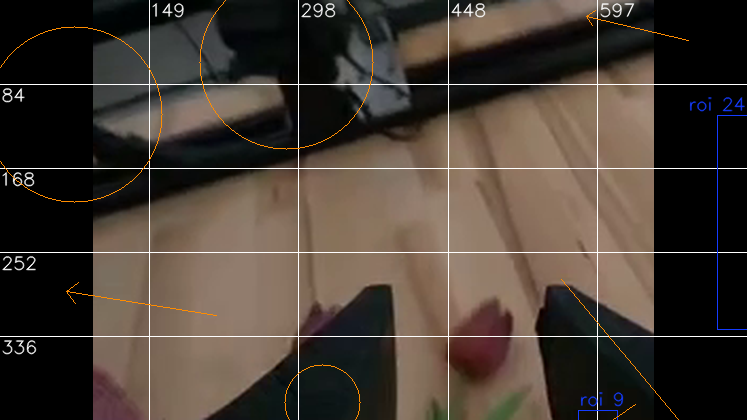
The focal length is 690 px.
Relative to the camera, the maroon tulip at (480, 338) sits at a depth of 38.7 cm.
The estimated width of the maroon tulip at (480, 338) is 4.5 cm.
